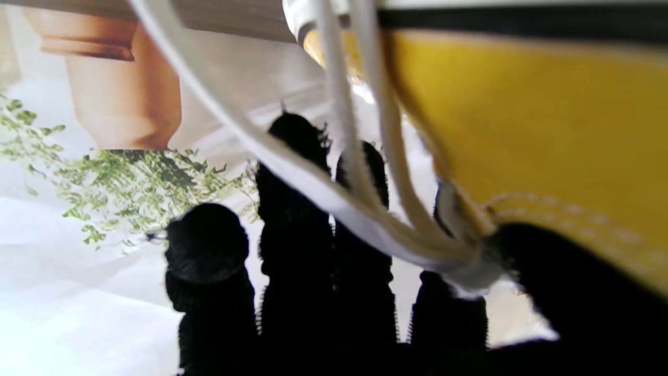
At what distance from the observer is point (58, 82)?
21.7cm

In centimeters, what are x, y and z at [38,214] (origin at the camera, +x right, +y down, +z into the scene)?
(-24.7, 1.8, 23.6)

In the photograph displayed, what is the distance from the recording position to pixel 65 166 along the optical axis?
0.771ft

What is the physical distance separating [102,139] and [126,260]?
0.116 m

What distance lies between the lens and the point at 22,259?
23.9 cm

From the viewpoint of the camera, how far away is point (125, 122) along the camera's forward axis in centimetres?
24.2

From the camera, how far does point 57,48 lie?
20.6 centimetres

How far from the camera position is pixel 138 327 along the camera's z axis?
0.965 ft

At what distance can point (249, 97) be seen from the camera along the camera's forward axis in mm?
265

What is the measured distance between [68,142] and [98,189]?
4.4cm

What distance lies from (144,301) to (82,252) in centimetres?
7.6

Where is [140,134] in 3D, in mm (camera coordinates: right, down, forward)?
(-168, -51, 249)

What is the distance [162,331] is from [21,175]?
0.196 meters

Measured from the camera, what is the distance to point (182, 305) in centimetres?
8.3

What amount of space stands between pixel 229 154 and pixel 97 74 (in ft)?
0.388

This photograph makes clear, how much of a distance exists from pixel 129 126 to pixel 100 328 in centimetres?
20.3

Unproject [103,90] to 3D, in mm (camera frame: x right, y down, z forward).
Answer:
(-185, -83, 228)

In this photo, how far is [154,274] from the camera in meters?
0.289
